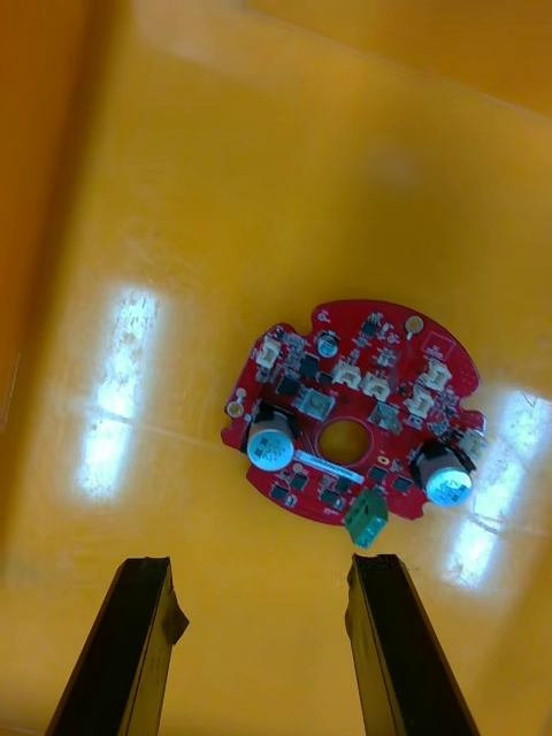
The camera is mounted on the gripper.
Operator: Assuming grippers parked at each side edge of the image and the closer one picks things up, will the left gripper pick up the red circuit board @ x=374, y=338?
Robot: no
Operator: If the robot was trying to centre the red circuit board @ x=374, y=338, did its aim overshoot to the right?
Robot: no
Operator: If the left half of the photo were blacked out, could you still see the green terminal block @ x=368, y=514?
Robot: yes
